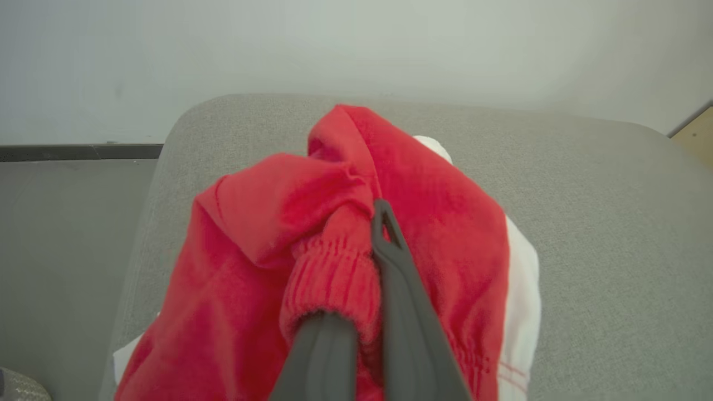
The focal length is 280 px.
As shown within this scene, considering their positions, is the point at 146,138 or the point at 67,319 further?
the point at 146,138

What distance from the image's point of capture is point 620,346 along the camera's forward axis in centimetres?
24.0

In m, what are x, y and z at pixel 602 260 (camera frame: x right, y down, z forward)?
(0.273, 0.045, 0.294)

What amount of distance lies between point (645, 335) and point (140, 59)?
2.789 ft

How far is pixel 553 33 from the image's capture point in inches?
21.93

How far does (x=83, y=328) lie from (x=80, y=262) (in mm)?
150

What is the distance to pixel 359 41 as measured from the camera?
0.559 metres

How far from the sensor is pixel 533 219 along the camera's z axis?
1.012ft

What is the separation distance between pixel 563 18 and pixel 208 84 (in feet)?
2.433

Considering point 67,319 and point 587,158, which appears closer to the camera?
point 587,158

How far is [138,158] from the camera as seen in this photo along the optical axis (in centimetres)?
69.0

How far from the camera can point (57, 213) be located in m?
0.609

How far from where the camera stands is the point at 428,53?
58.8cm

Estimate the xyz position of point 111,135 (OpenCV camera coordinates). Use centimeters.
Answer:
(-56.3, -19.5, 62.2)

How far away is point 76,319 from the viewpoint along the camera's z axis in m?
0.503

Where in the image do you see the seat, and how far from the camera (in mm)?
[601, 223], 328 mm

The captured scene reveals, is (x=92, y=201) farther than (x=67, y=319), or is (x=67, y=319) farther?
(x=92, y=201)

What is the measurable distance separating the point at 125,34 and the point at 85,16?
0.198 feet

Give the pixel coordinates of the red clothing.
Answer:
(429, 200)
